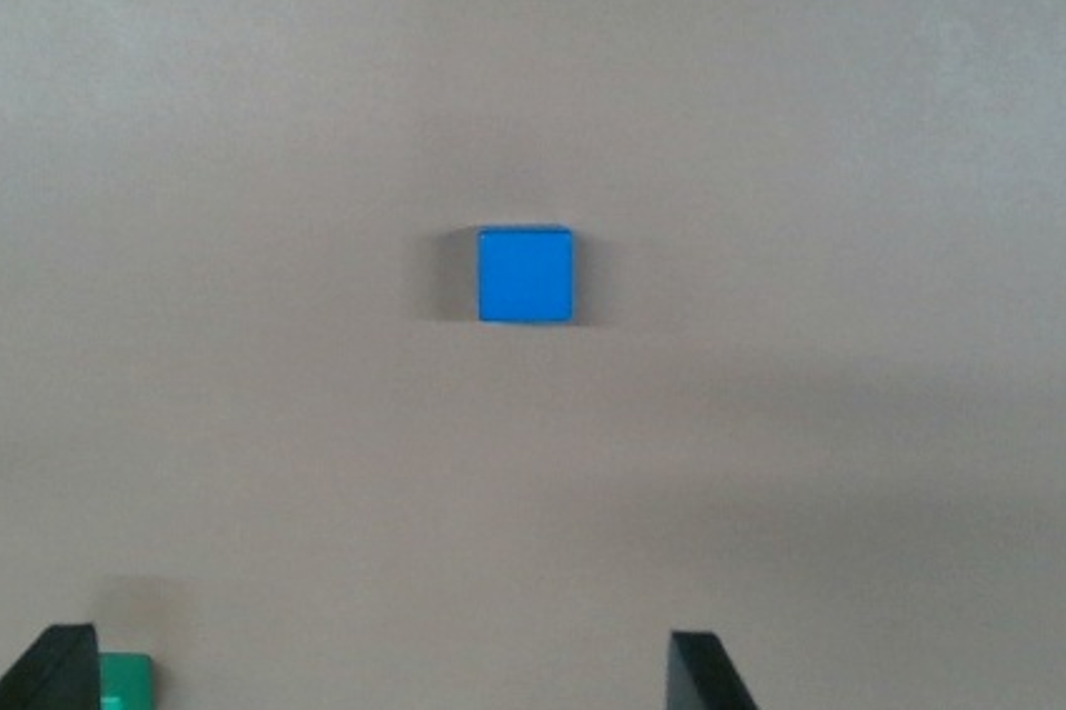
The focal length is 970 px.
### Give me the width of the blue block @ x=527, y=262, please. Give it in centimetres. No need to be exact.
The blue block @ x=527, y=262: about 5 centimetres.

